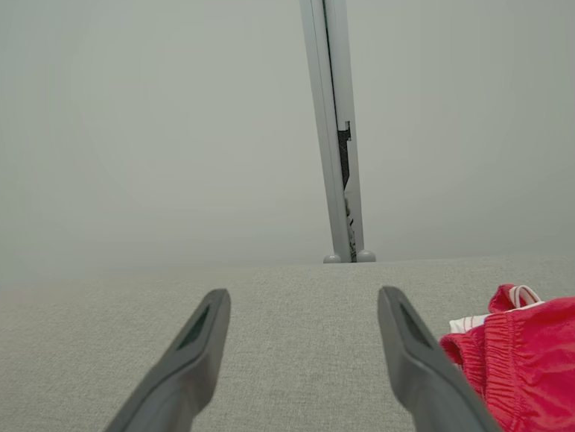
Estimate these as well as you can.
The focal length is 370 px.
- What depth would a depth sensor at the camera report for pixel (51, 28)?
A) 432 millimeters
B) 730 millimeters
- B)
- Where along the depth axis is pixel (26, 231), counting from the camera?
A) 917 millimeters
B) 589 millimeters
C) 378 millimeters
- A)
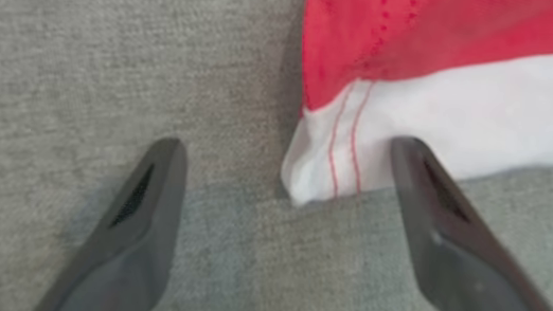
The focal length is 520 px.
- What depth would a depth sensor at the camera report for pixel (129, 305)?
A) 42 millimeters
B) 77 millimeters
C) 23 millimeters
D) 142 millimeters
- B)
- Where along the depth axis is pixel (357, 302), counting from the camera?
A) 179 millimeters
B) 71 millimeters
C) 45 millimeters
D) 113 millimeters
- D)
